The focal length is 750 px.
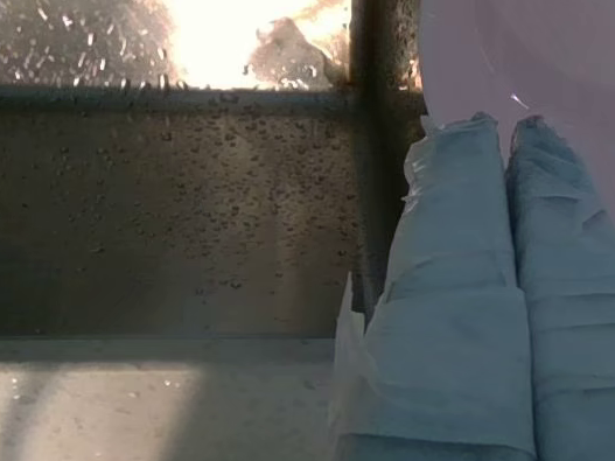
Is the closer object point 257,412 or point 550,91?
point 550,91

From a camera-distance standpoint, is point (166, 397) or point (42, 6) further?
point (42, 6)

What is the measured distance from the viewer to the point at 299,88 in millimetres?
459

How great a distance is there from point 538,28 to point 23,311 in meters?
0.226

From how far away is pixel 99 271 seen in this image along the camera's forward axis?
0.340 meters

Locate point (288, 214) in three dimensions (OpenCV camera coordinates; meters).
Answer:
(-0.008, -0.008, 0.371)

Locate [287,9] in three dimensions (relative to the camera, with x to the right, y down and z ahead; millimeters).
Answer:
(-10, -128, 438)

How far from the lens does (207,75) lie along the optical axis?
1.513ft

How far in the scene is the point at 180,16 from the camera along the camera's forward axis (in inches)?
17.61

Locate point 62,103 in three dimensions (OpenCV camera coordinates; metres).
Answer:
(-0.142, -0.076, 0.471)

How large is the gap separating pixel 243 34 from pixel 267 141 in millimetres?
69

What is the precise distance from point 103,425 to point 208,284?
0.067m

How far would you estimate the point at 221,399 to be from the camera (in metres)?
0.291

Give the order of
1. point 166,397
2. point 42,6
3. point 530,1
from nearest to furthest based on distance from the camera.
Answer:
point 530,1 < point 166,397 < point 42,6

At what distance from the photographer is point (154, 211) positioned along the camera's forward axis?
1.238 feet

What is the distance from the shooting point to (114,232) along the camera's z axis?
36.4cm

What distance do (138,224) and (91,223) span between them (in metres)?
0.021

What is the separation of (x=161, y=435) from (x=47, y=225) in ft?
0.406

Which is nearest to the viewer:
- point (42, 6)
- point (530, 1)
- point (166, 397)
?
point (530, 1)

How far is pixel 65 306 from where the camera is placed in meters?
0.321

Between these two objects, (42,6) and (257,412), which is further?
(42,6)

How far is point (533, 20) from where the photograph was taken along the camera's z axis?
209 mm

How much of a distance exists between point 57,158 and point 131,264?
110mm
